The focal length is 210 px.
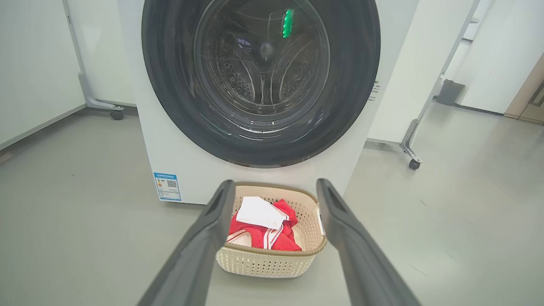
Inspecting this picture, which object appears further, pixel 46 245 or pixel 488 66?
pixel 488 66

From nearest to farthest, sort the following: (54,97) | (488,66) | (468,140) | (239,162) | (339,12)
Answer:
(339,12) < (239,162) < (54,97) < (468,140) < (488,66)

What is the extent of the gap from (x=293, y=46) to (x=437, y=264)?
0.770m

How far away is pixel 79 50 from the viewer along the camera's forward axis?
2.956 feet

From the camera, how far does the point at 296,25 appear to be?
1.419 feet

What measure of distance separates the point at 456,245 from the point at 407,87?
30.98 inches

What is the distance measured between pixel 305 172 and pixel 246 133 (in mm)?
216

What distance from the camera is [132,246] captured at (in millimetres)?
492

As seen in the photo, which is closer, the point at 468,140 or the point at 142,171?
the point at 142,171

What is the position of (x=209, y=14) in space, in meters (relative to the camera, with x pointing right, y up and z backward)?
(-0.137, 0.320, -0.433)

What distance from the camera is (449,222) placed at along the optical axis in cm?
80.5

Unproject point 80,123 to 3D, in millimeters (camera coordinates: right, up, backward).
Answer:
(-832, 174, -858)

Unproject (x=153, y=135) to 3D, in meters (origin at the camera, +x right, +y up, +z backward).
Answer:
(-0.325, 0.077, -0.559)

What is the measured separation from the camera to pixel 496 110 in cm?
272.2

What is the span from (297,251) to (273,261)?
0.061 meters

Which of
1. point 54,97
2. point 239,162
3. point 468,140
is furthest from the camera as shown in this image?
point 468,140

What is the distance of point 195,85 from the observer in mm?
492

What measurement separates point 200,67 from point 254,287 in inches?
22.03

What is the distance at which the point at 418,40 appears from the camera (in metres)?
0.950

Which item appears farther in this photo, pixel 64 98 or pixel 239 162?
pixel 64 98

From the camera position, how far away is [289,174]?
0.628 metres

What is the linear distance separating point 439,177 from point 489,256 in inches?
19.11

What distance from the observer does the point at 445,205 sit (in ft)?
2.931
